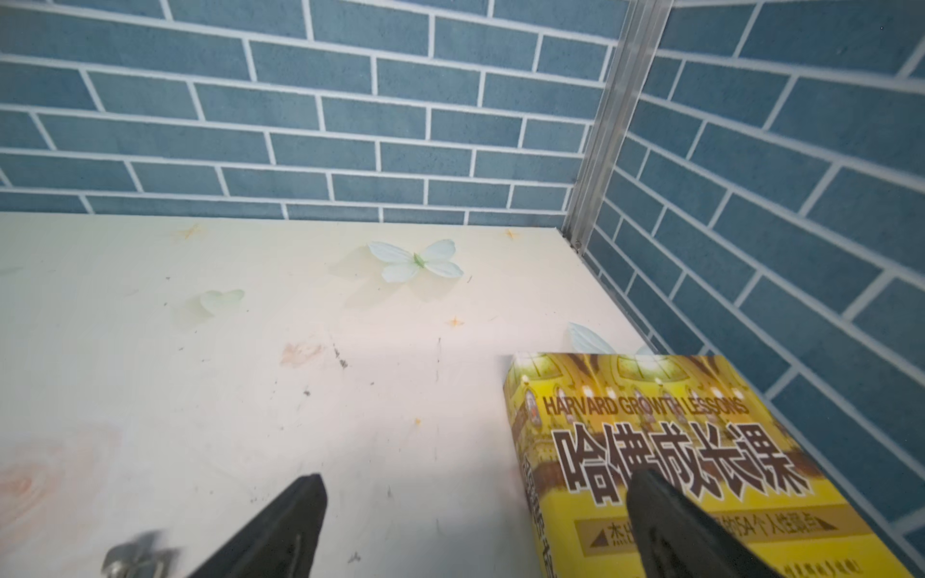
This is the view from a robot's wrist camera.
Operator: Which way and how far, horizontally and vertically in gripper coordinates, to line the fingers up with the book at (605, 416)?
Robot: 3.3 in to the right and 2.5 in down
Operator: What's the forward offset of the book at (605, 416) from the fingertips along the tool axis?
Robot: approx. 3.5 in
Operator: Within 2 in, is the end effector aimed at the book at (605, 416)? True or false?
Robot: false
